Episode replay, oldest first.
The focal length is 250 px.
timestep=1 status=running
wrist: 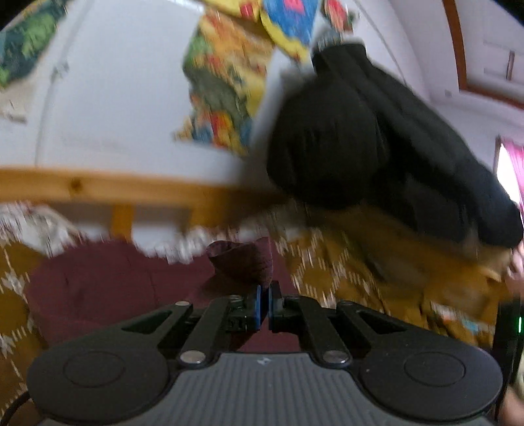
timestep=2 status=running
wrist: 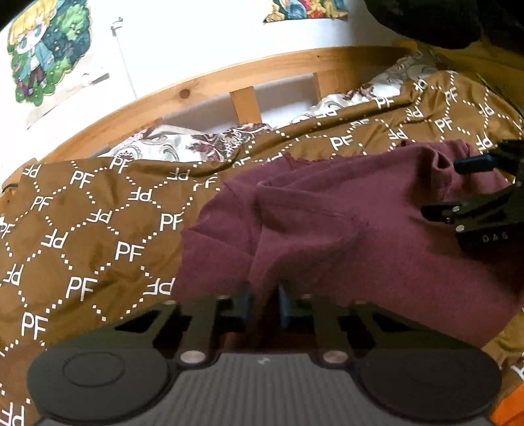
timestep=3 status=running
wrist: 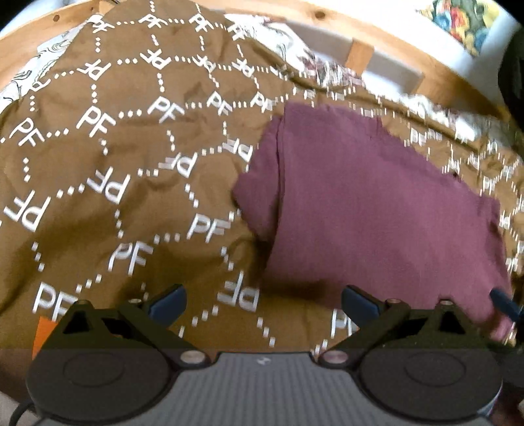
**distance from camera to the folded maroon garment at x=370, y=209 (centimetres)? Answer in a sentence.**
The folded maroon garment at x=370, y=209 is at a depth of 26.3 centimetres.

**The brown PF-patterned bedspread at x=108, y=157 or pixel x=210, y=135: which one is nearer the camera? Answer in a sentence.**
In the comparison between the brown PF-patterned bedspread at x=108, y=157 and pixel x=210, y=135, the closer to the camera is the brown PF-patterned bedspread at x=108, y=157.

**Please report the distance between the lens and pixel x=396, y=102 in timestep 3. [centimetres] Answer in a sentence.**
Pixel x=396, y=102 in timestep 3 appears at a camera distance of 34.1 centimetres.

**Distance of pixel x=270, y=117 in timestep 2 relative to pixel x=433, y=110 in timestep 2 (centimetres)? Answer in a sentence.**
The distance separating pixel x=433, y=110 in timestep 2 and pixel x=270, y=117 in timestep 2 is roughly 33.5 centimetres.

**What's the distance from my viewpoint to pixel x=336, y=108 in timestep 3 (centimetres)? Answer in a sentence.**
The estimated depth of pixel x=336, y=108 in timestep 3 from the camera is 29.0 centimetres.

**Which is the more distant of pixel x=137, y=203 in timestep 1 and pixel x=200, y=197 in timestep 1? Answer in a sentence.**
For pixel x=137, y=203 in timestep 1 versus pixel x=200, y=197 in timestep 1, the deeper object is pixel x=200, y=197 in timestep 1.

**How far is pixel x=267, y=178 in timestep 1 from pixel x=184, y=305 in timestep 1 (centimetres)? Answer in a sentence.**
A string stretched from pixel x=267, y=178 in timestep 1 to pixel x=184, y=305 in timestep 1 would measure 68.5 centimetres.

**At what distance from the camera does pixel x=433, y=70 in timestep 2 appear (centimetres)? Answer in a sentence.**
From where the picture was taken, pixel x=433, y=70 in timestep 2 is about 32.8 centimetres away.

